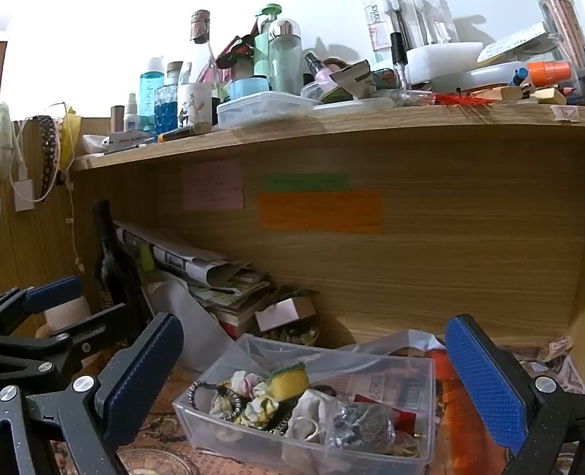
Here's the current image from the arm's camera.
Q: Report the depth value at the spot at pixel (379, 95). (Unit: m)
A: I'd say 0.211 meters.
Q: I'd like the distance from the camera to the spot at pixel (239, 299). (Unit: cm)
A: It's roughly 46.3 centimeters from the lens.
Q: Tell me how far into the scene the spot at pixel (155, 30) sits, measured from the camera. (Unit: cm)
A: 54.1 centimeters from the camera.
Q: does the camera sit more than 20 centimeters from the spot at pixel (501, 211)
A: Yes
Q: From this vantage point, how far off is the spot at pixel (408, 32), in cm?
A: Close to 31.4 centimeters.
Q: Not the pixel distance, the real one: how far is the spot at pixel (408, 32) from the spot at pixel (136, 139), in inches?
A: About 15.2 inches.
